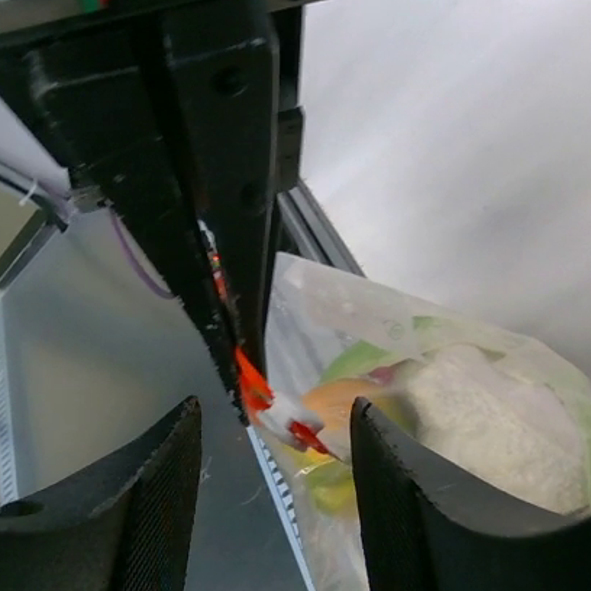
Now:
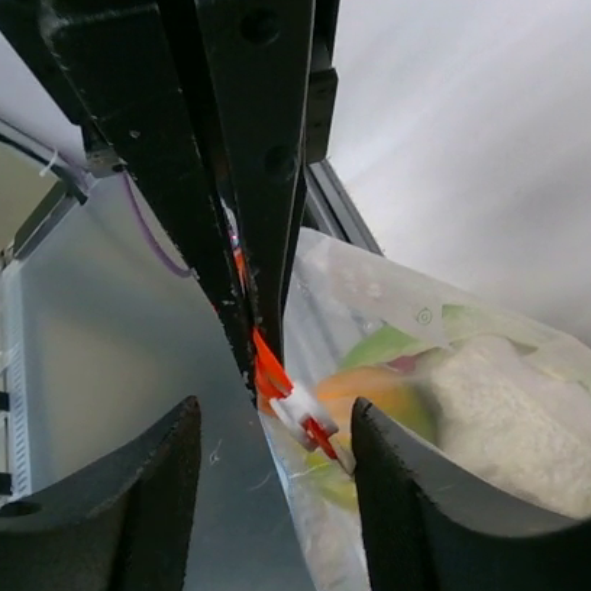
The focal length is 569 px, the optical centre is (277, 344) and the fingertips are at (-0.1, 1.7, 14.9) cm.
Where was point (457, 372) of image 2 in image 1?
[431, 382]
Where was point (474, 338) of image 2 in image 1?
[445, 348]
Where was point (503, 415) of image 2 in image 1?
[476, 419]
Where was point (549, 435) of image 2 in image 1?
[520, 437]
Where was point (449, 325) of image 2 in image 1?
[421, 337]
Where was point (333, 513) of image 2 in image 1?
[324, 522]
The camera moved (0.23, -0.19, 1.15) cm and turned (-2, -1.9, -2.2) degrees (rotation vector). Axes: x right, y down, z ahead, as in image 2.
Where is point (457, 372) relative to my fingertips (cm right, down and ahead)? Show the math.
In image 1: (431, 382)
Lens distortion: small
Without the rotation = (431, 382) rotated by (2, 1.9, 2.2) degrees = (450, 369)
Shift in x = 450 − 457 = -7 px, too small to triangulate
Estimated depth ≈ 24.2 cm
Right of the camera = (x − centre x) × depth / focal length = (457 − 277) × 24.2 / 569 = 7.7 cm
Down from the camera = (y − centre y) × depth / focal length = (372 − 344) × 24.2 / 569 = 1.2 cm
From the fingertips = (right, down, depth) − fingertips = (7.7, 1.2, 24.2) − (-0.1, 1.7, 14.9) = (7.8, -0.5, 9.3) cm
If I closed now, would that point be between the fingertips? no
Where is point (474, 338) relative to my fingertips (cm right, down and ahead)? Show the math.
In image 1: (445, 348)
Lens distortion: small
Without the rotation = (445, 348) rotated by (2, 1.9, 2.2) degrees = (466, 335)
Shift in x = 466 − 474 = -8 px, too small to triangulate
Estimated depth ≈ 23.9 cm
Right of the camera = (x − centre x) × depth / focal length = (474 − 277) × 23.9 / 569 = 8.3 cm
Down from the camera = (y − centre y) × depth / focal length = (338 − 344) × 23.9 / 569 = -0.3 cm
From the fingertips = (right, down, depth) − fingertips = (8.3, -0.3, 23.9) − (-0.1, 1.7, 14.9) = (8.4, -2.0, 9.0) cm
If I closed now, would that point be between the fingertips? no
